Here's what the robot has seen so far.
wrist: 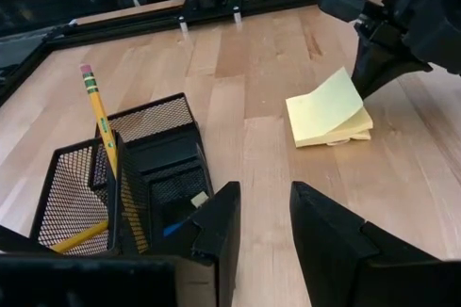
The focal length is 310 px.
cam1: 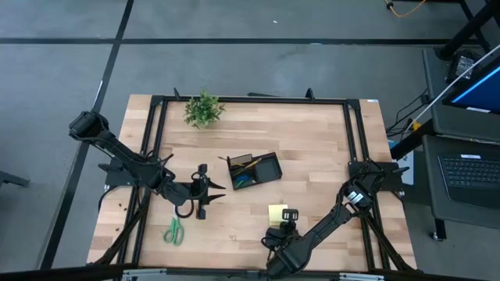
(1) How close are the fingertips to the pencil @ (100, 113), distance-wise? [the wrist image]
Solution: approx 6.4 in
